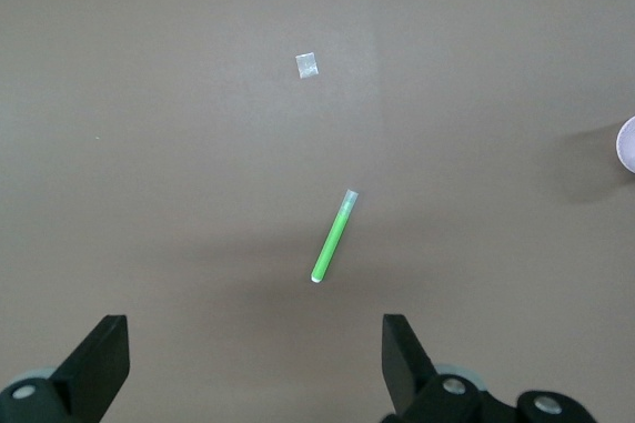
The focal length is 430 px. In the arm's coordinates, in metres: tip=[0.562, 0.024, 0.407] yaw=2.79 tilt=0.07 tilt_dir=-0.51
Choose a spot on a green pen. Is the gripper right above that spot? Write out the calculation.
Green pen: pixel (342, 217)
Where the gripper would land: (298, 183)
Error right in the picture ≈ 0.057 m
Error up in the picture ≈ -0.045 m
Picture right, in the arm's axes = (cos(yaw), sin(yaw)) = (cos(2.79), sin(2.79)) = (-0.939, 0.344)
Picture up, in the arm's axes = (-sin(yaw), cos(yaw)) = (-0.344, -0.939)
Move = error right × picture right + error up × picture up = 0.057 × (-0.939, 0.344) + (-0.045) × (-0.344, -0.939) = (-0.038, 0.062) m
Goal = tip + move = (0.562, 0.024) + (-0.038, 0.062) = (0.524, 0.086) m
Length of the move = √((-0.038)² + 0.062²) = 0.073 m
Lined up (within 0.02 m)? 0.073 ≥ 0.02, so no
